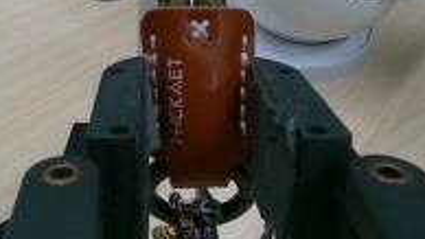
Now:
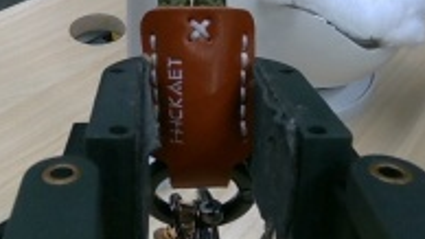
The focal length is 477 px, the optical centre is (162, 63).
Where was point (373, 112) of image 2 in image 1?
[370, 66]
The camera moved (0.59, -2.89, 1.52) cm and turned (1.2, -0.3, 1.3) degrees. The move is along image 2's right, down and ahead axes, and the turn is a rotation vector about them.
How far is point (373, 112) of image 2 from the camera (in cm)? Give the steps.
In image 1: (370, 66)
Lens distortion: small
Corrected for the turn = (370, 66) rotated by (-1.2, 0.3, -1.3) degrees = (373, 71)
Shift in y = 71 - 112 = -41 px
Pixels from centre = 71 - 63 = 8 px
Depth = (focal length * move down - pixels from centre * move ahead) / shift = (477 * (-2.89) - 8 * 1.52) / (-41) = (-1378.53 - 12.16) / (-41) = -1390.69 / (-41) = 33.9 cm
